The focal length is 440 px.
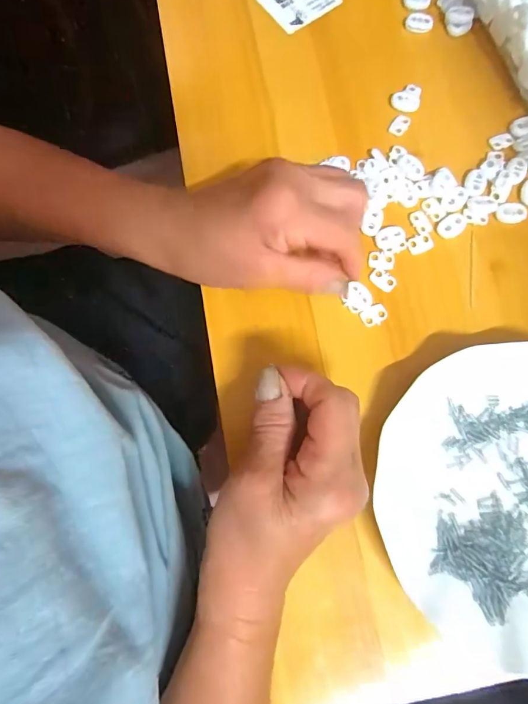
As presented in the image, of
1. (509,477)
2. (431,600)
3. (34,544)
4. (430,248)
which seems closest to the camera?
(34,544)

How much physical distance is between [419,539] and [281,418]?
12.1cm

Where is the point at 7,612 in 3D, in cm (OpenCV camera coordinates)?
(-9.4, 9.6, 16.5)

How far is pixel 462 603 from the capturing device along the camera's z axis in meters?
0.260

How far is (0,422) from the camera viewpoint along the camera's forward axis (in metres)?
0.194

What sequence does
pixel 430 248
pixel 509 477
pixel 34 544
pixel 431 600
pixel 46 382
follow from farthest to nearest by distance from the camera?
pixel 430 248, pixel 509 477, pixel 431 600, pixel 46 382, pixel 34 544

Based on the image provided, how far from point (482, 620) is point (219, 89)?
486 millimetres

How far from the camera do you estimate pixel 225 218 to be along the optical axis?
237mm

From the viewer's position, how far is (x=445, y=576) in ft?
0.869

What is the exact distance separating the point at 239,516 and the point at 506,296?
0.245 meters

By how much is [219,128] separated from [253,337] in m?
0.277

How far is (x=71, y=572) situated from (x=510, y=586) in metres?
0.247

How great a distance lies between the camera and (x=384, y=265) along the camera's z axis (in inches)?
12.45

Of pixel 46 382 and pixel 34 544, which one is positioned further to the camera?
pixel 46 382

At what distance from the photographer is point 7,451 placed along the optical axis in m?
0.192

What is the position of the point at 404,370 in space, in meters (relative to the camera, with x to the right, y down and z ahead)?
(0.099, 0.013, 0.304)

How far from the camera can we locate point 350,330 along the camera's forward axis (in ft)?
1.005

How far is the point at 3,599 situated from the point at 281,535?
0.113 m

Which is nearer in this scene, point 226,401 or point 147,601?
point 147,601

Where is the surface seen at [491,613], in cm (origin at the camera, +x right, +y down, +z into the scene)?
(13.3, 15.2, 25.9)

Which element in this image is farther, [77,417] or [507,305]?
[507,305]

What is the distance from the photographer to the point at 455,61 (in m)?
0.367

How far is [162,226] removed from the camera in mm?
248
